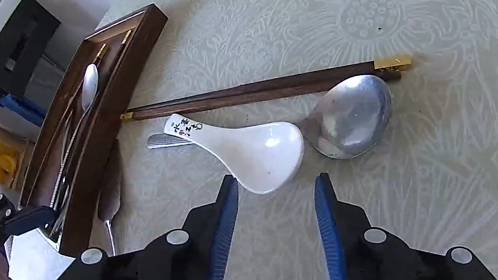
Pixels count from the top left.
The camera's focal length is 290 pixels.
1. Which direction, right or left, would a robot push the large metal spoon at (353,118) to get it to the white ceramic spoon at (258,151)?
(A) right
(B) left
B
2. Does the large metal spoon at (353,118) measure wider than 8 cm?
(A) No
(B) Yes
A
